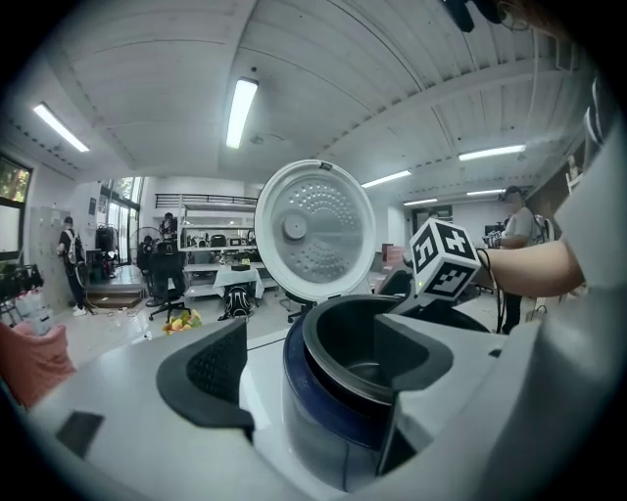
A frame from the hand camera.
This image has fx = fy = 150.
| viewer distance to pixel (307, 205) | 0.26 metres |
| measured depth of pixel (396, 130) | 1.82 metres |
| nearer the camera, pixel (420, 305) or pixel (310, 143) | Pixel (420, 305) |
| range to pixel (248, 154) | 2.55 metres |
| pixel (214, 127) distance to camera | 1.58 metres |
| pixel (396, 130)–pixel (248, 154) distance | 2.74 metres |
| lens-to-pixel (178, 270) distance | 1.70 metres |
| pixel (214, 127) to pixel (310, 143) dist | 1.63 metres |
